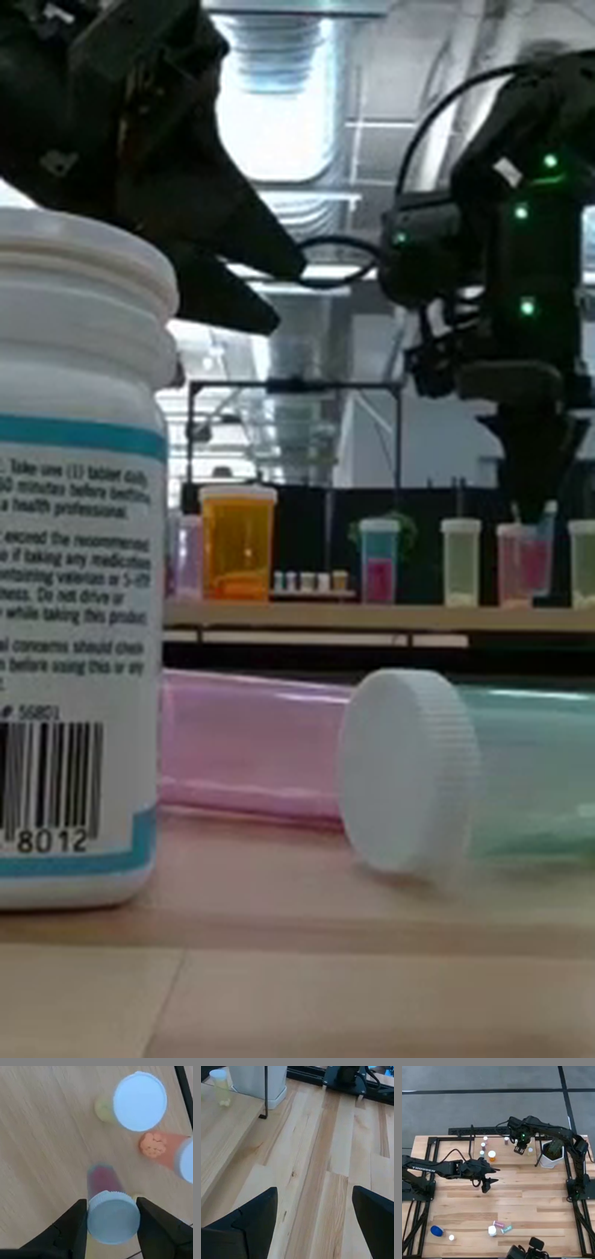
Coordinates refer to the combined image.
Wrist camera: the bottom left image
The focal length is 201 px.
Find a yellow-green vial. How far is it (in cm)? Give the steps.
Pixel: (136, 1102)
Opposite edges: (118, 1083), (150, 1129)
Size in the image = √((150 - 118)² + (1129 - 1083)²) = 56 px
Actual size ≈ 2.6 cm
Distance = focal length · actual size / size in the image = 201 · 2.6 / 56 = 9.3 cm
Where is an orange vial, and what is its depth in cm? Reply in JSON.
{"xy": [183, 1155], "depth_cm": 10.5}
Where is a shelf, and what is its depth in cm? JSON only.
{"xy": [0, 1153], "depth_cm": 14.7}
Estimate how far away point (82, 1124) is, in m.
0.151
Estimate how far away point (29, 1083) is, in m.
0.137
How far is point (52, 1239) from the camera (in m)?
0.065
